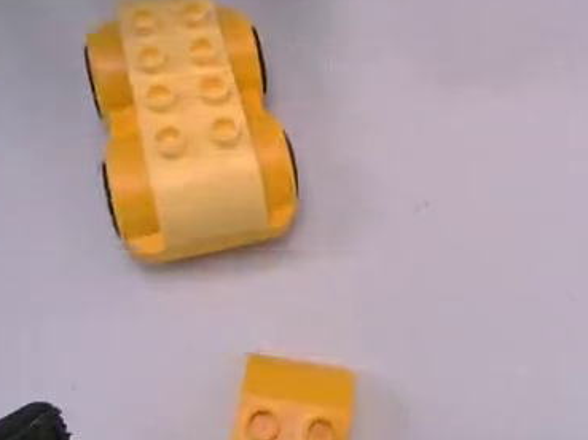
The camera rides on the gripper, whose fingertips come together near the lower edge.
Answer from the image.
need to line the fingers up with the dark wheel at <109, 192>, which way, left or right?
Left
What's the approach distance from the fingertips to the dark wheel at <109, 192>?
10.6 cm
